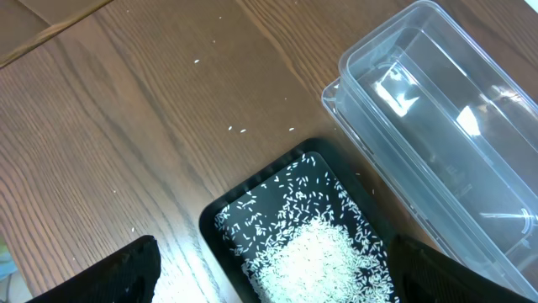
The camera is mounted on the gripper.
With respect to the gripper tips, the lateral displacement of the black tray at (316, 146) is 6.2 centimeters to the right.
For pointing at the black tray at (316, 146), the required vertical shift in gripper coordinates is down.
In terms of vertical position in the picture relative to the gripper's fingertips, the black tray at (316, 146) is further up.
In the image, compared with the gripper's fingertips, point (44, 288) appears lower.
